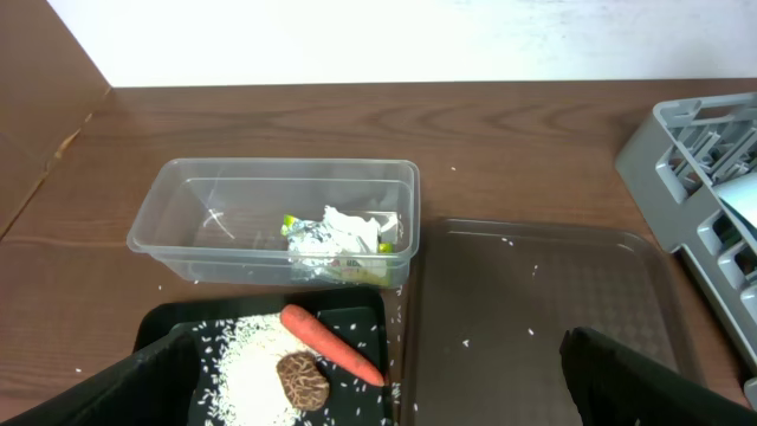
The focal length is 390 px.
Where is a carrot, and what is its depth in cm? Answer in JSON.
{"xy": [301, 323], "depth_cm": 42.2}
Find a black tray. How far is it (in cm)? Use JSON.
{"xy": [348, 307], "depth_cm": 45.6}
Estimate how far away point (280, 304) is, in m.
0.448
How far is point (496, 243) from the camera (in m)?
0.497
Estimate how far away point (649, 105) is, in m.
0.629
